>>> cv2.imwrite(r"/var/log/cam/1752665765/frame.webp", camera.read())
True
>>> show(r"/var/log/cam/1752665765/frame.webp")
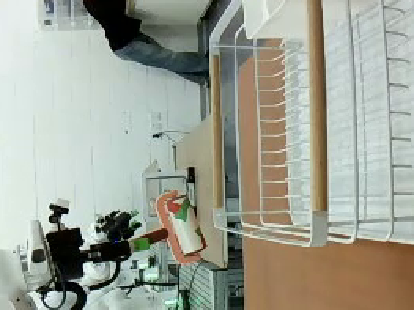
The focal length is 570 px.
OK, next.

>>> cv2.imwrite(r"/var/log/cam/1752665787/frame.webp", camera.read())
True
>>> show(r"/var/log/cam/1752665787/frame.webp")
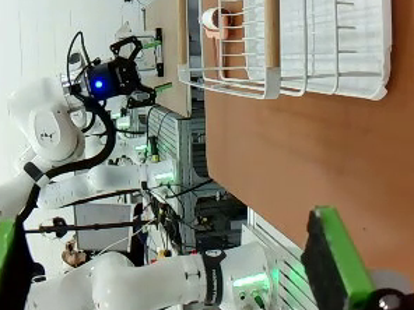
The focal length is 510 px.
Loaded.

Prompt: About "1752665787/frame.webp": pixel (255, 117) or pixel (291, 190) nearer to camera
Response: pixel (291, 190)

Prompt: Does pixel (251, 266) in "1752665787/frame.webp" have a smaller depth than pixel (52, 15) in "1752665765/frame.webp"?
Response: yes

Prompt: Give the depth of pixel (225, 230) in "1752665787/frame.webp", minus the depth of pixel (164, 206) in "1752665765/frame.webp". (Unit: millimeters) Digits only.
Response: 1469

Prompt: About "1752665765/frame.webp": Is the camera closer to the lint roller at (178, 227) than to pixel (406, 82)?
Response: no

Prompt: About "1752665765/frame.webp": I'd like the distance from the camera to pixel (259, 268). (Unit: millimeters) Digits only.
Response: 1280

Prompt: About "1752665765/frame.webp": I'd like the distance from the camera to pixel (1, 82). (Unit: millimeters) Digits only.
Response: 3205

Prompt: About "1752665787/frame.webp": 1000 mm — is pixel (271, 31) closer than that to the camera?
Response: yes

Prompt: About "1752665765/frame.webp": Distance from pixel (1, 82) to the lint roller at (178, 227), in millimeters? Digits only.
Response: 2528

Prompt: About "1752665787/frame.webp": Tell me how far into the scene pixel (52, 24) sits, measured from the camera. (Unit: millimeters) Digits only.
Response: 3069

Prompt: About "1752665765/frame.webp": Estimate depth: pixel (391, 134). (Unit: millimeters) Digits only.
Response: 648

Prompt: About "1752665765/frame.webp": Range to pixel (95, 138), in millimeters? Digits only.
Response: 3295

